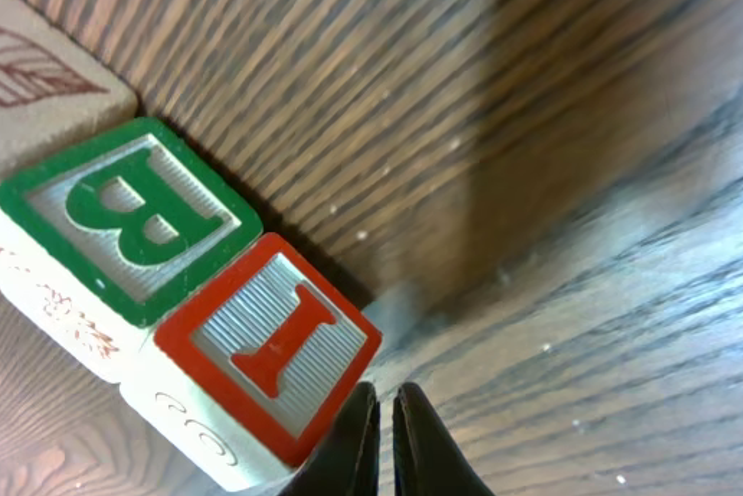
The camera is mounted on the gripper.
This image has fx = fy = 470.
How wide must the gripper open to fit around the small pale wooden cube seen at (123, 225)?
4 centimetres
